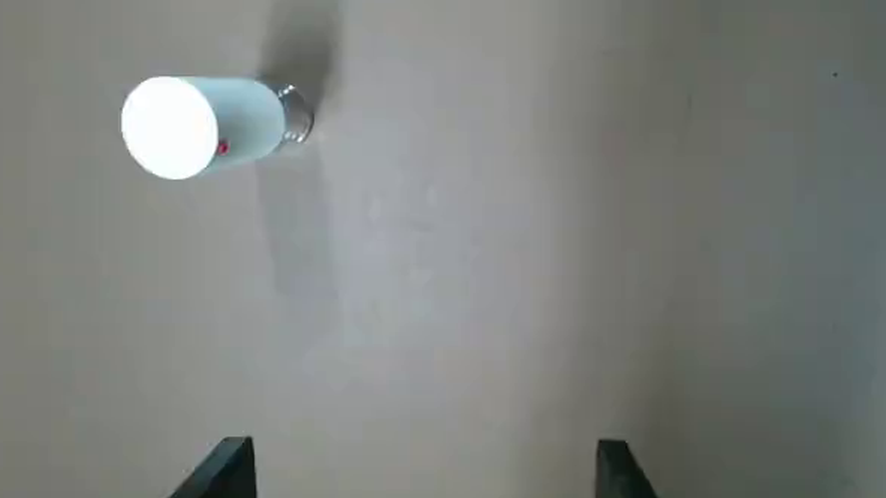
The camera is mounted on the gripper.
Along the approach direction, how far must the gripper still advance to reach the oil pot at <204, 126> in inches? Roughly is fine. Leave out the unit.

8

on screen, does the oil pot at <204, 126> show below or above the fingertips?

above

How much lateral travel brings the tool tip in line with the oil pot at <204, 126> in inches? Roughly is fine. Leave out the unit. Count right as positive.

-6

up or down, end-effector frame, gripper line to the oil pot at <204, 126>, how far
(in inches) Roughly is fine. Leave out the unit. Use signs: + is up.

4

